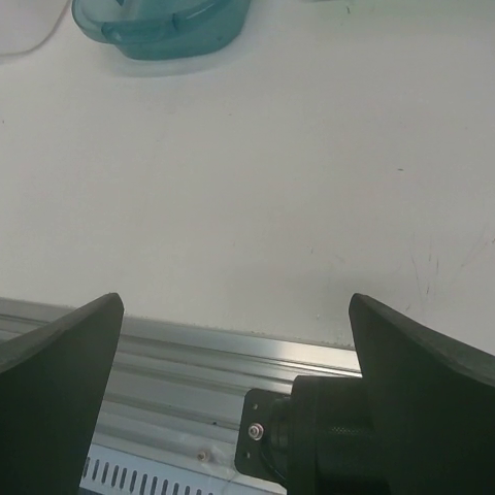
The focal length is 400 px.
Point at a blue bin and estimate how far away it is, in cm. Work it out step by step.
Pixel: (149, 30)
Opposite edges: (81, 29), (240, 29)
Span in the image = 240 − 81 = 159 px
Physical span ≈ 20.5 cm
Distance = focal length × physical span ÷ span in the image = 400 × 20.5 ÷ 159 = 51.6 cm
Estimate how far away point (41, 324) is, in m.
0.465
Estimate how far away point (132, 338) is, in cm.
42.4
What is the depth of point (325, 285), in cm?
38.3
